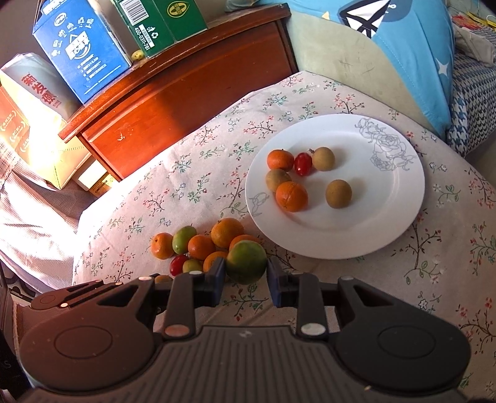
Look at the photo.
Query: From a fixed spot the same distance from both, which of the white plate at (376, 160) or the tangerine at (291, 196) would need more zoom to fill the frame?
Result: The tangerine.
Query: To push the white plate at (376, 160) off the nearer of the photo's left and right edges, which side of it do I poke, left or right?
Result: Left.
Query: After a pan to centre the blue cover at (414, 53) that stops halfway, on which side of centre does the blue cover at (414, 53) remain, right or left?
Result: Right.
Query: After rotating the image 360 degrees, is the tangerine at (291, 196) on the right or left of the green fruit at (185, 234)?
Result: Right.
